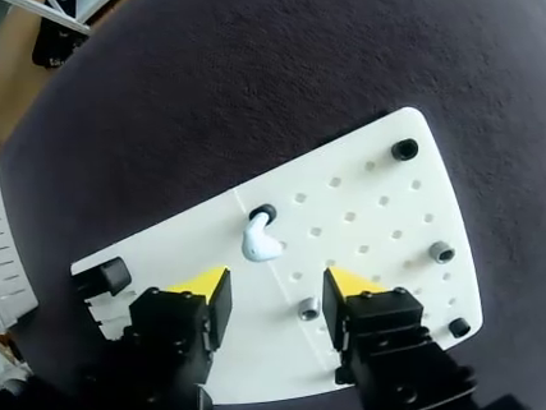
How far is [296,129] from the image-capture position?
0.475 ft

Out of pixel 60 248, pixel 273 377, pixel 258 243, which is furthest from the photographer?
pixel 60 248

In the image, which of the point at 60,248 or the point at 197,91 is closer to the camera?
the point at 197,91

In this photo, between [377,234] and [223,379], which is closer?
[377,234]

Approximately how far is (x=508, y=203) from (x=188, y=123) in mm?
211

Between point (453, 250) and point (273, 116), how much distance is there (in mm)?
124

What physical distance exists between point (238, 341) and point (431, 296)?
126 millimetres

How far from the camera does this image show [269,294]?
15.5 cm

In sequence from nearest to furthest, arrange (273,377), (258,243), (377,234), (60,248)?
(258,243)
(377,234)
(273,377)
(60,248)

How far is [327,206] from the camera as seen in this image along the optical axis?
0.140 meters

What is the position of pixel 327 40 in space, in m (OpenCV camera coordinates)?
(0.031, -0.094, 0.133)

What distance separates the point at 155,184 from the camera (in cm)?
16.9

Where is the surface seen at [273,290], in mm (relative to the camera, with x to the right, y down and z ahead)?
(0, 51, 154)

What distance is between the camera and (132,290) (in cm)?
17.9

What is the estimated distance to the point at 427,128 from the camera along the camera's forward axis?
12.3 cm

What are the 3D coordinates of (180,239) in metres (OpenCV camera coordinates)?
(-0.057, 0.022, 0.162)

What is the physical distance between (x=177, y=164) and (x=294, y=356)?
0.147m

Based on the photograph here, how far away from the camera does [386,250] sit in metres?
0.137

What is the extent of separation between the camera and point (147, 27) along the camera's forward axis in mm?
154

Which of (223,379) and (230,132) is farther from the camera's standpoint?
(223,379)

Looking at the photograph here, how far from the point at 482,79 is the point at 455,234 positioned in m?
0.097

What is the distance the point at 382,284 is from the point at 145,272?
15.5cm

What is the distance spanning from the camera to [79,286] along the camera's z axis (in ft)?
0.531
